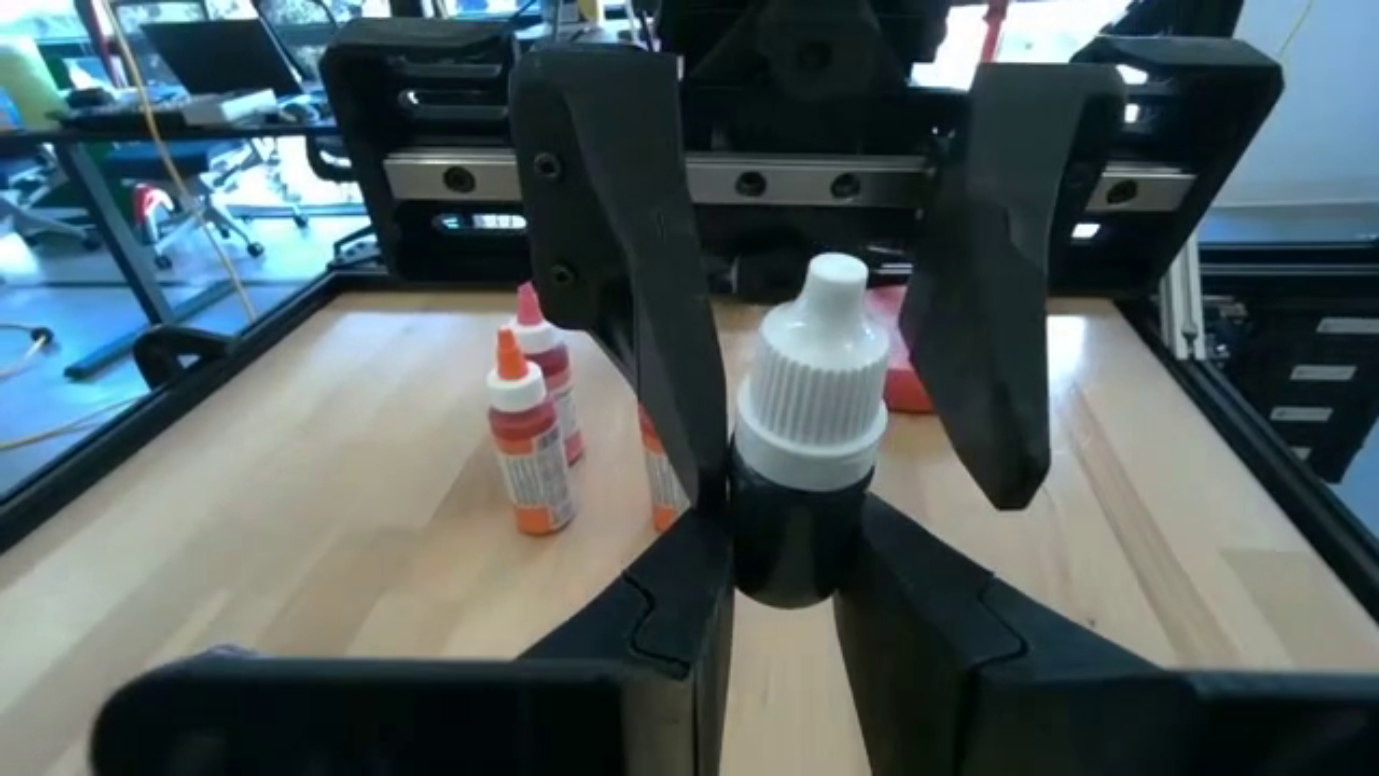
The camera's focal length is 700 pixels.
**Question:** Give me the depth of the white-capped dropper bottle near x=811, y=410.
Options: 7.9 cm | 1.8 cm | 0.9 cm | 3.8 cm
**Answer:** 7.9 cm

**Question:** the small bottle near x=524, y=423 how wide
Options: 3.1 cm | 5.9 cm
**Answer:** 3.1 cm

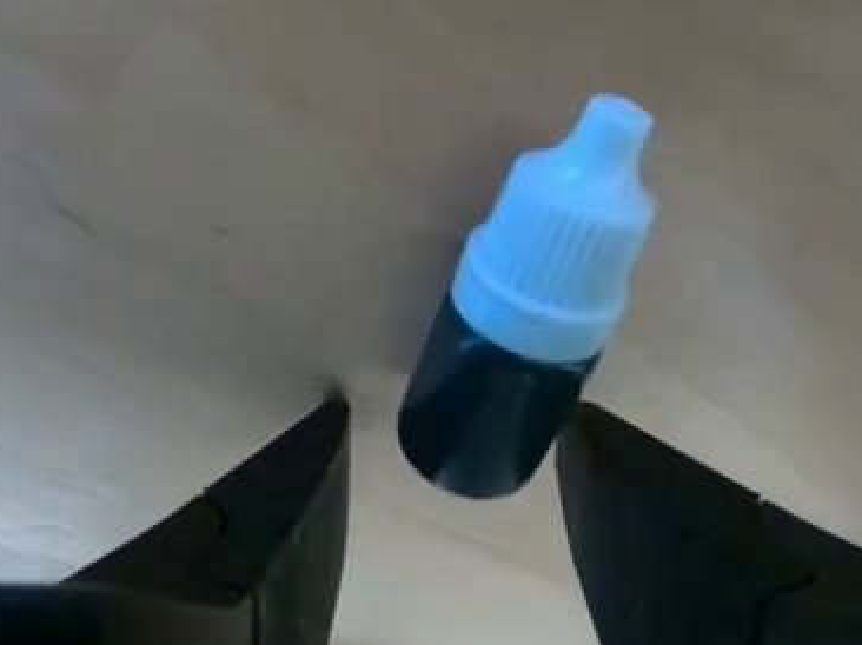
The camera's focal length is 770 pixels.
**Question:** Give me the depth of the white-capped dropper bottle near x=533, y=307.
Options: 7.7 cm | 12.4 cm
**Answer:** 7.7 cm

**Question:** the cap near x=554, y=248 how wide
I need it in cm.
**Answer:** 1.5 cm.

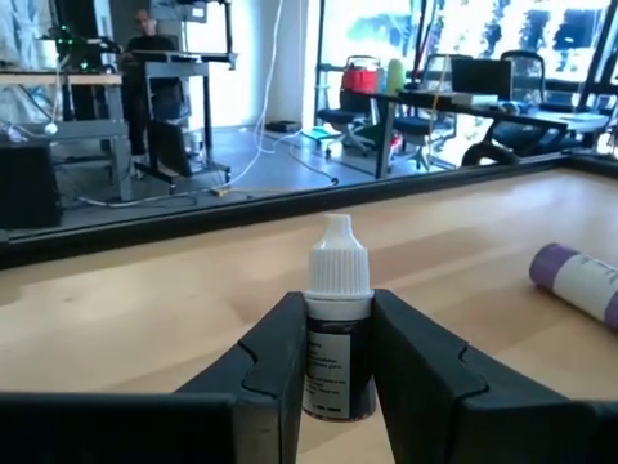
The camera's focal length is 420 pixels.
**Question:** Give me the depth of the white-capped dropper bottle near x=340, y=400.
Options: 1.6 cm | 9.4 cm | 2.8 cm | 5.2 cm
**Answer:** 9.4 cm

**Question:** the white cap near x=337, y=263 how wide
I need it in cm.
**Answer:** 1.4 cm.

